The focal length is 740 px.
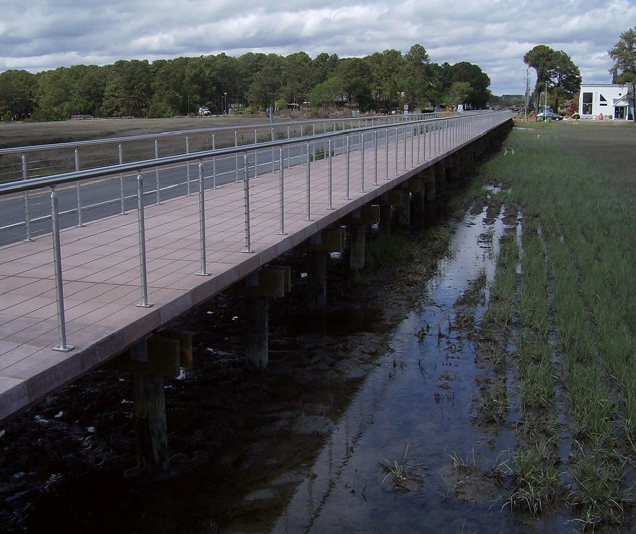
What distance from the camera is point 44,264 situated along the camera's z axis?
283 inches

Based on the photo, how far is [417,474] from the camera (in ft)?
21.7

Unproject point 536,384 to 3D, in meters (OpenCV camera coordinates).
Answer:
(2.38, 1.28, 8.06)

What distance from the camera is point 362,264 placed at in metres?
14.1

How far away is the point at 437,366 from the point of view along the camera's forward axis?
9383 mm

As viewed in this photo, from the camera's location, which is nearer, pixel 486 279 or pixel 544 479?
pixel 544 479

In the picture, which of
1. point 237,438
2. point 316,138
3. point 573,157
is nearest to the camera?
point 237,438

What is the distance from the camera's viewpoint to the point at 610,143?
167ft

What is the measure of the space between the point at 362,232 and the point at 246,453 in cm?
753

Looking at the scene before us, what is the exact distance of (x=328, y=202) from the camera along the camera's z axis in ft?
36.3

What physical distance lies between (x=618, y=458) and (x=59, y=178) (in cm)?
520

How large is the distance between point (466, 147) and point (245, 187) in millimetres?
26339

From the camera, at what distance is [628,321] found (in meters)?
9.91

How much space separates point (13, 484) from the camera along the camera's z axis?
21.1 feet

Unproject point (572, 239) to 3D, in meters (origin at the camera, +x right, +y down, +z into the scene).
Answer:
(5.38, -0.58, 15.66)

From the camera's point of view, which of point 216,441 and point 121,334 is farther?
point 216,441

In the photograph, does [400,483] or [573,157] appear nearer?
[400,483]

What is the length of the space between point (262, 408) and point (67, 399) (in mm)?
2170

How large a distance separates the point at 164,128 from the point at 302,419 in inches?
1604

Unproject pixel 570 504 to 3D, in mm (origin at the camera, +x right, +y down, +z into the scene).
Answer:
(2052, 1928, 6012)

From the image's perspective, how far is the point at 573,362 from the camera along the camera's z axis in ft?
28.0

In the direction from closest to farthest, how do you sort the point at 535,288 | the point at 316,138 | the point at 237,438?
1. the point at 237,438
2. the point at 316,138
3. the point at 535,288

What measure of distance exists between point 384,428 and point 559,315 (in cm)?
399
